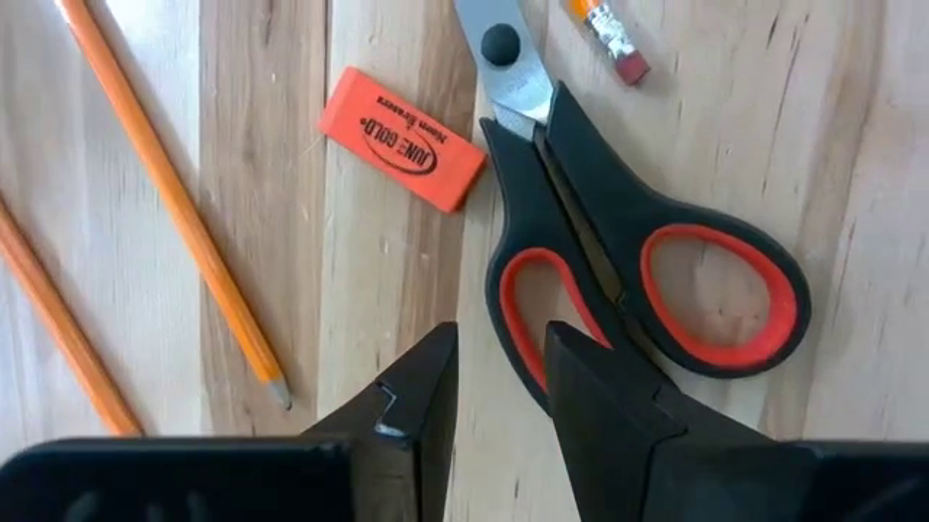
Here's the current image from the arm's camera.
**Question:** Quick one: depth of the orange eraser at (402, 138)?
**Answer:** about 5.1 inches

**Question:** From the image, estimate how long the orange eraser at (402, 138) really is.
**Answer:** about 1.8 inches

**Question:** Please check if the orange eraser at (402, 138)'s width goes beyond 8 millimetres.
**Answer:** yes

